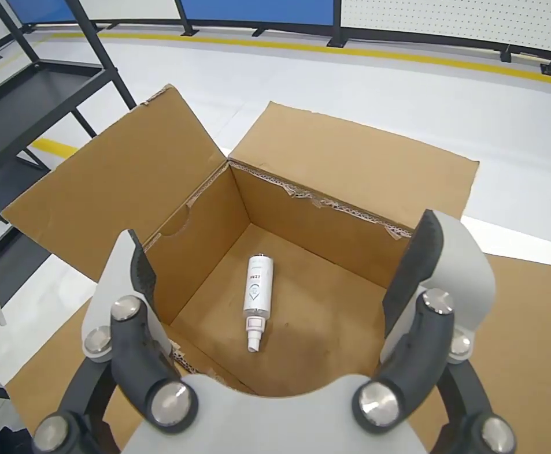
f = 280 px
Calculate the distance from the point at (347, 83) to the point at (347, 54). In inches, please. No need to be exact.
Measured point to point, the point at (347, 83) and the point at (347, 54) are 16 inches apart.
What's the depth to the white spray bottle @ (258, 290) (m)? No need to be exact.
Relative to the camera, the white spray bottle @ (258, 290) sits at a depth of 0.41 meters.
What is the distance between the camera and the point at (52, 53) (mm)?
Measured from the camera, the point at (52, 53) is 2753 millimeters away.
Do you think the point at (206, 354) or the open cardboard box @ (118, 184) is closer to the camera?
Weighing the point at (206, 354) against the open cardboard box @ (118, 184) for camera distance, the nearer is the open cardboard box @ (118, 184).
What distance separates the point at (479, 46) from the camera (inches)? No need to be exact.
Seen from the camera, the point at (479, 46) lies at a depth of 68 inches.
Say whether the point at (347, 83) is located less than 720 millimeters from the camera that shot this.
no
